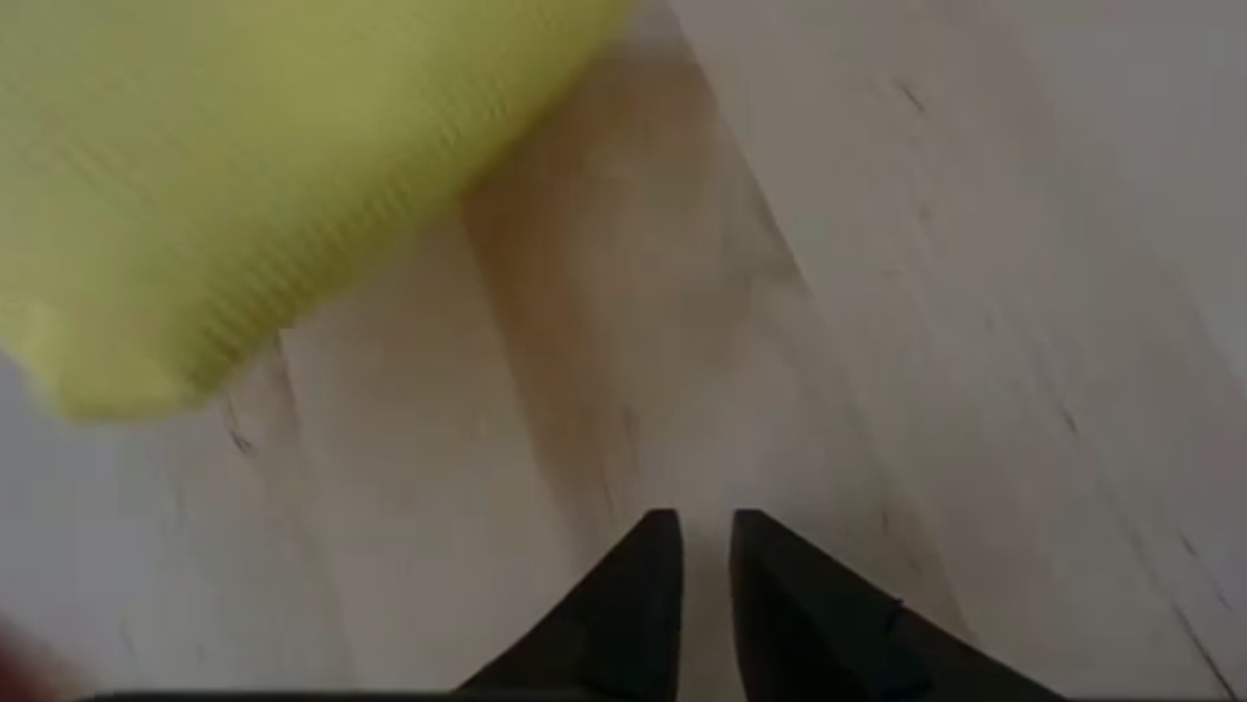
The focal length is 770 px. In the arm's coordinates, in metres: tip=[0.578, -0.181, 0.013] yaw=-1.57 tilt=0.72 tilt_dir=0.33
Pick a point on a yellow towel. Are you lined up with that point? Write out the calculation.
Yellow towel: pixel (242, 152)
Where the gripper would land if it went straight down: (731, 563)
Gap right in the picture ~ -0.041 m
Gap up in the picture ~ 0.037 m
Picture right, in the arm's axes = (cos(yaw), sin(yaw)) = (cos(-1.57), sin(-1.57)) = (0.001, -1.000)
Picture up, in the arm's axes = (-sin(yaw), cos(yaw)) = (1.000, 0.001)
Move = gap right * picture right + gap up * picture up = -0.041 * (0.001, -1.000) + 0.037 * (1.000, 0.001) = (0.037, 0.041) m
Target = tip + move = (0.578, -0.181) + (0.037, 0.041) = (0.615, -0.140) m
Length of the move = sqrt(0.037**2 + 0.041**2) = 0.055 m
Lined up (within 0.02 m)? 0.055 >= 0.02, so no
